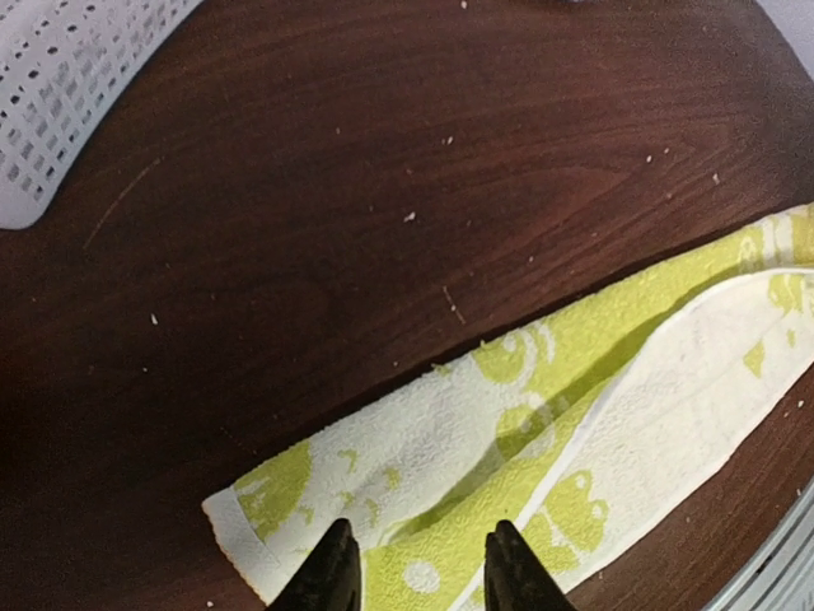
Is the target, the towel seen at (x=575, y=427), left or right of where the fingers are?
right
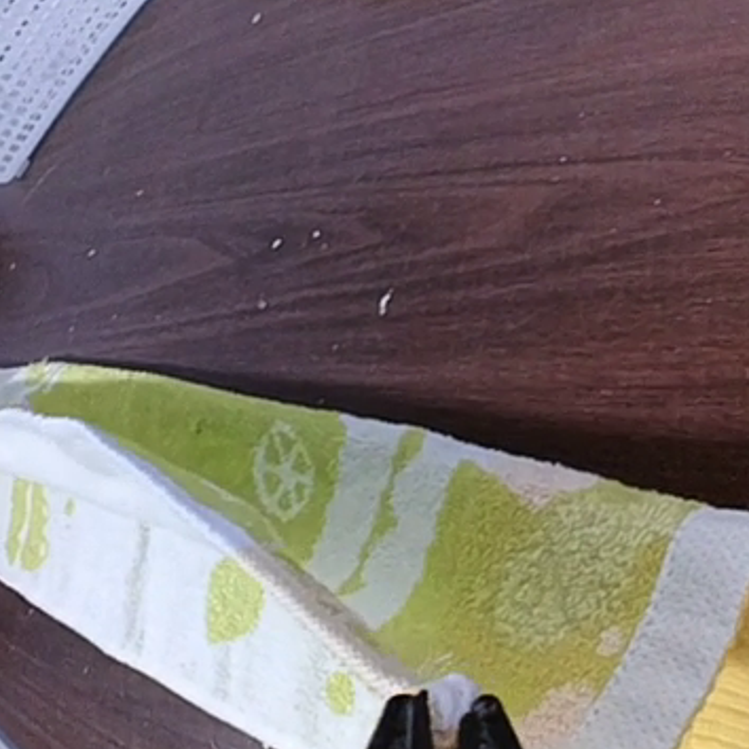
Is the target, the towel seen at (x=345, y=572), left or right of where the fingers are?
left
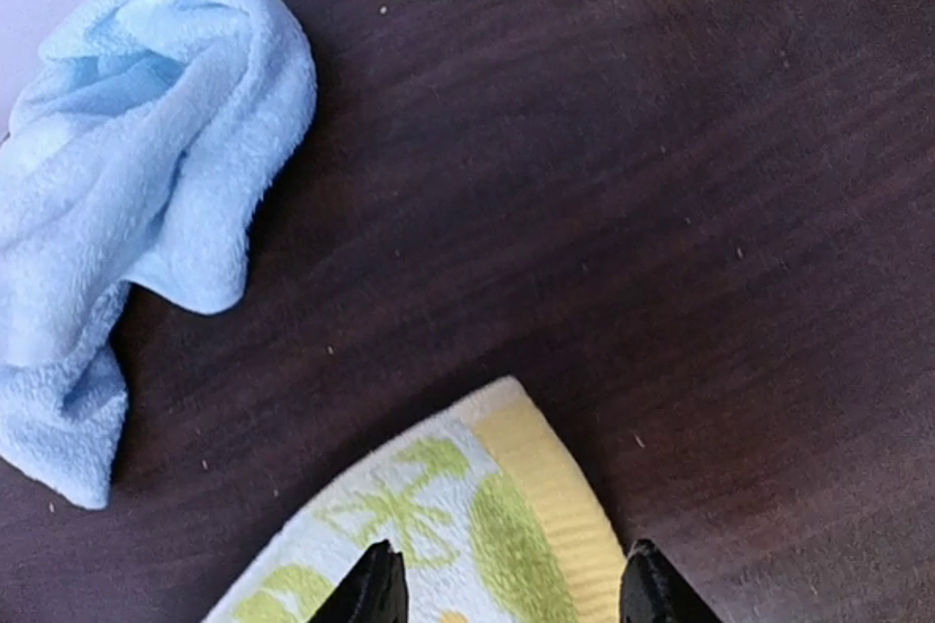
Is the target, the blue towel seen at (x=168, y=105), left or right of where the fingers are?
left
